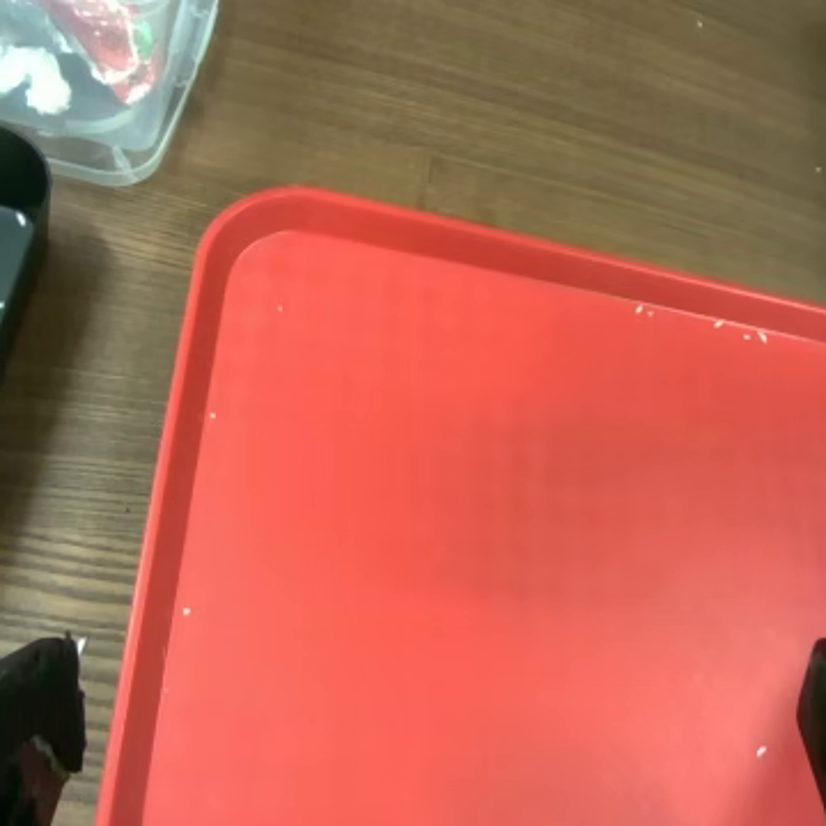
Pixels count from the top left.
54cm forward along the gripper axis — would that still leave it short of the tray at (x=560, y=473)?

Nope.

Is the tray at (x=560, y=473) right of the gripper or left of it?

Right.

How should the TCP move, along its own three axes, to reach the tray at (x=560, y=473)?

Right by 5.3cm, down by 10.1cm and forward by 22.3cm.

